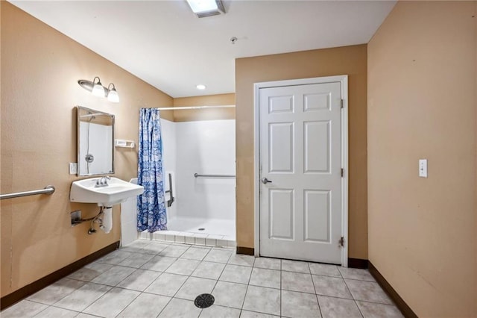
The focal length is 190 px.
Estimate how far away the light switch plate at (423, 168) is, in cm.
119.2
